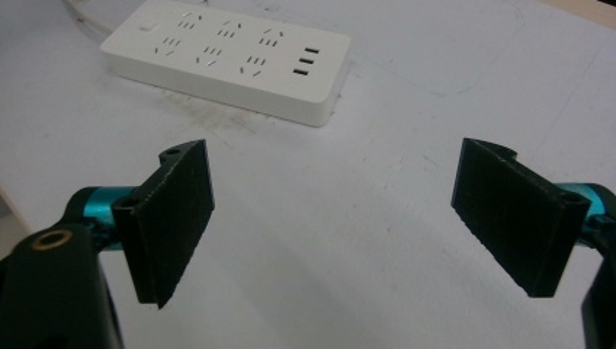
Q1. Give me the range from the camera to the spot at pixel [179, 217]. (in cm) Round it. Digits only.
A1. 9

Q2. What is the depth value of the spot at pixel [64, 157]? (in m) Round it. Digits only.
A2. 0.26

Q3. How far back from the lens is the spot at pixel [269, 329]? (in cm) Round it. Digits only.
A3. 19

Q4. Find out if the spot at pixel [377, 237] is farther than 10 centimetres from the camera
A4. Yes

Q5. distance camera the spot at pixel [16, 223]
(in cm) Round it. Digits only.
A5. 25

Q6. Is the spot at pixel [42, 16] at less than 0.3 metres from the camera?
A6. No

